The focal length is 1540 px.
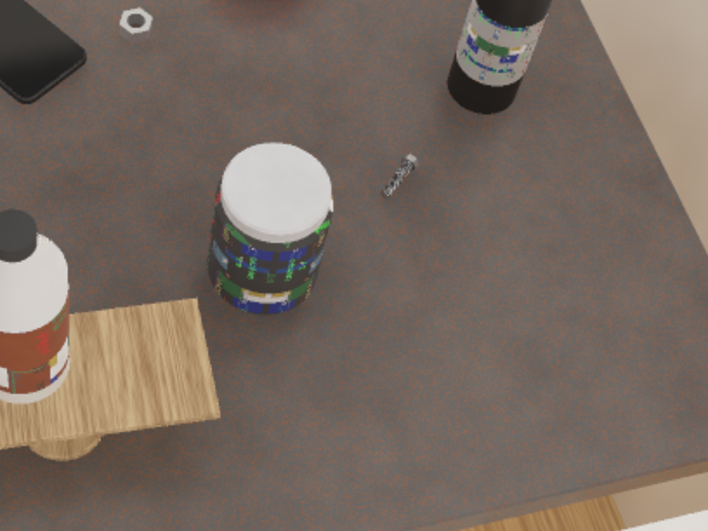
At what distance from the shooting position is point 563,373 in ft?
3.950

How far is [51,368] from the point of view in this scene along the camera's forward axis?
1017 millimetres

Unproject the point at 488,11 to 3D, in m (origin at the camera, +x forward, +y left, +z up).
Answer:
(1.221, -0.105, 0.200)

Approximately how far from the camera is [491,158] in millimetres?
1299

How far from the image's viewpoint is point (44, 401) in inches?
41.15

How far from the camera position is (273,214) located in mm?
1098

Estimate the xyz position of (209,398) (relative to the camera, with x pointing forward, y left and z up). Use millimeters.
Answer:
(1065, 100, -92)

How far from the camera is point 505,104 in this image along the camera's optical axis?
1.321m

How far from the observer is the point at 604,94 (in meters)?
1.351

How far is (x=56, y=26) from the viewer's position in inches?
51.06

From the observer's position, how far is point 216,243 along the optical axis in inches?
45.09
